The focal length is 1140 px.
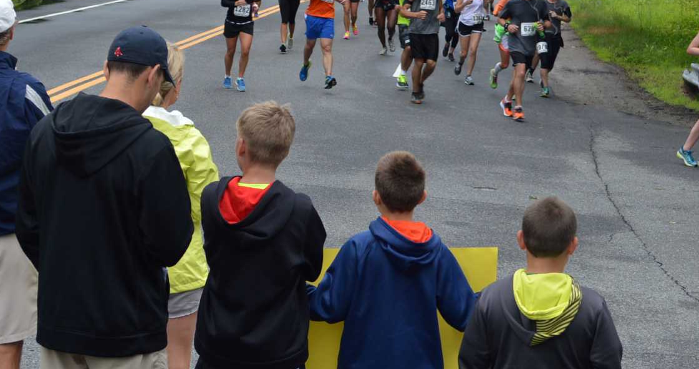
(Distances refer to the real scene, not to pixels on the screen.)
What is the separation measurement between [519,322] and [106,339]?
4.40 feet

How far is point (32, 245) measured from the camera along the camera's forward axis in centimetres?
405

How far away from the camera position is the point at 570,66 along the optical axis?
21566 mm

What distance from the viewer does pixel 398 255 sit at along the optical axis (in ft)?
12.9

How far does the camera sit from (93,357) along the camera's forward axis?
389cm

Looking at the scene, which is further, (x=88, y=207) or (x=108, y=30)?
(x=108, y=30)

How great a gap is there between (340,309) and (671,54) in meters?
20.7

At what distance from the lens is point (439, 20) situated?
53.5 feet

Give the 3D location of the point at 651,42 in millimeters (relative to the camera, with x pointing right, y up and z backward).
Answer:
(6867, 3235, -25445)

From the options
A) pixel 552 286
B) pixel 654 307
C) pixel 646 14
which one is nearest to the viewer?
pixel 552 286

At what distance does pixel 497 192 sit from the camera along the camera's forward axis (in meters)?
10.6

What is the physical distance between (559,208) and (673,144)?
10.6 meters

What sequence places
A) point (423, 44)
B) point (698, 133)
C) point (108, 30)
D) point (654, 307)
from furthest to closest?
point (108, 30) > point (423, 44) > point (698, 133) > point (654, 307)

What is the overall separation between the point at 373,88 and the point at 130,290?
13.1 meters

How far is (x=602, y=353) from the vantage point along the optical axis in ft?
11.8

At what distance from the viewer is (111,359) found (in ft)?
12.7

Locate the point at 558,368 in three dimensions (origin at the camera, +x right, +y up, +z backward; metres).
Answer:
(0.67, -0.59, -3.63)

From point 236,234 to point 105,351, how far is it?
1.84 ft

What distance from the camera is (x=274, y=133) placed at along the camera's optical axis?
394 cm

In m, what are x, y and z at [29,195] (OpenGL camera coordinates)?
(-1.07, -0.03, -3.95)

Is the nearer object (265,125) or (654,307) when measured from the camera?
(265,125)

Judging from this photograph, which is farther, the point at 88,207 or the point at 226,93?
the point at 226,93

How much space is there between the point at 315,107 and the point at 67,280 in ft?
36.7
